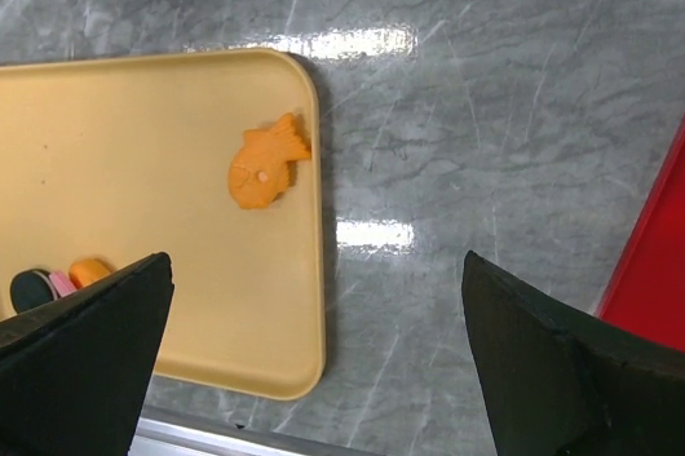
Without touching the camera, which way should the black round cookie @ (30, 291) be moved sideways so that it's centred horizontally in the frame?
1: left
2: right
2
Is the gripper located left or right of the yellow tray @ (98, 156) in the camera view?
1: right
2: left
1
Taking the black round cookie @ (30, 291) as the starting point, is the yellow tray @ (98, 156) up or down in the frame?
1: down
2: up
2
